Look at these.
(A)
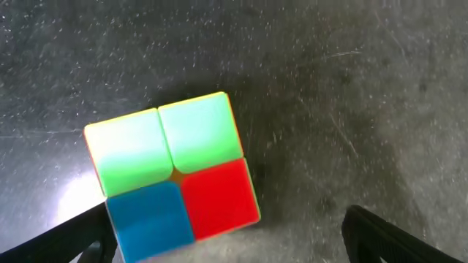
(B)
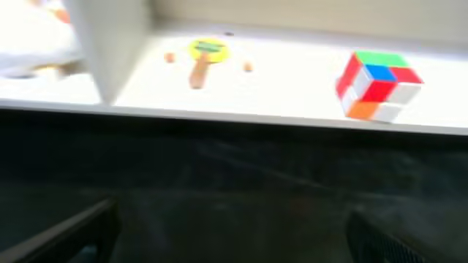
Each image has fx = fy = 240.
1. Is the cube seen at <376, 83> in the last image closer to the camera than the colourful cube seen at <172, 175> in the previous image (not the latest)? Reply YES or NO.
NO
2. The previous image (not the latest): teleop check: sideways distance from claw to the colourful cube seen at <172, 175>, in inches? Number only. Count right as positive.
-0.9
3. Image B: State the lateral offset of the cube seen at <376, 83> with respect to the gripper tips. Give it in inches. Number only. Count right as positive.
5.0
